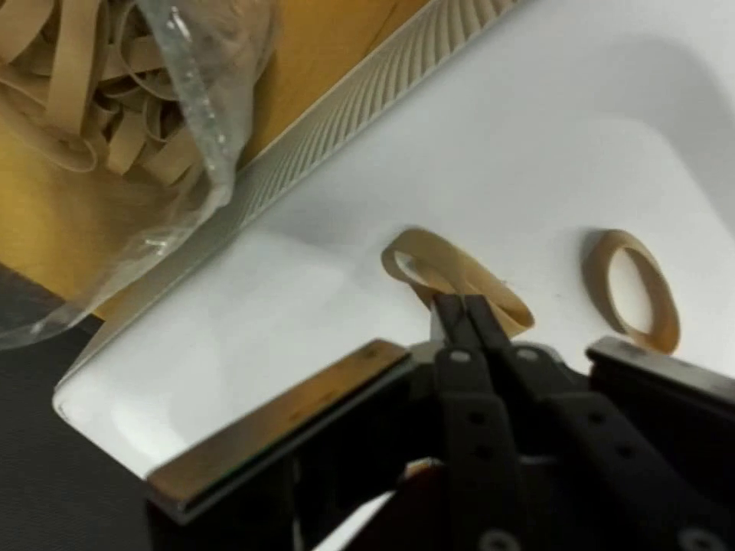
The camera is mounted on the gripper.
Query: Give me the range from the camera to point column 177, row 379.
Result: Point column 177, row 379 sits about 28.9 centimetres away.
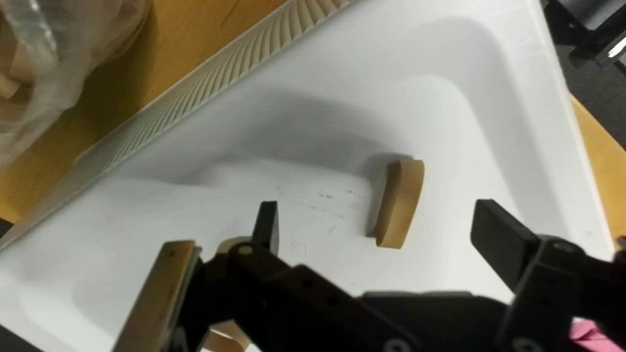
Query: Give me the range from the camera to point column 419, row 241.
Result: Point column 419, row 241 sits about 22.5 centimetres away.
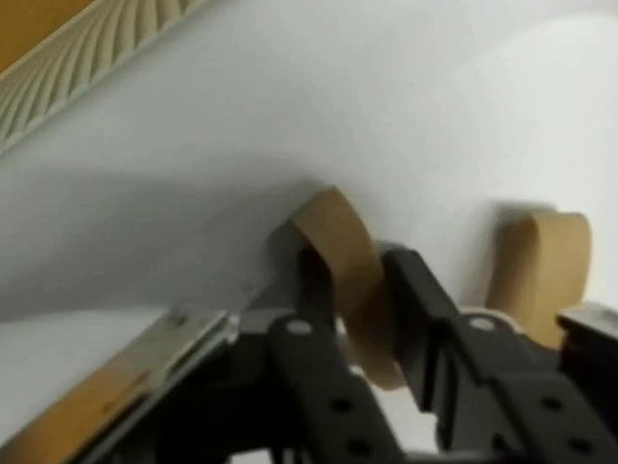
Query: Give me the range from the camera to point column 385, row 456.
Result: Point column 385, row 456 sits about 8.8 centimetres away.
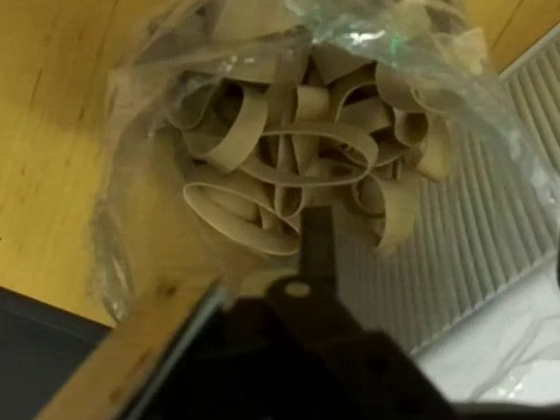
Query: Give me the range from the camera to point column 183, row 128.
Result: Point column 183, row 128 sits about 28.1 centimetres away.
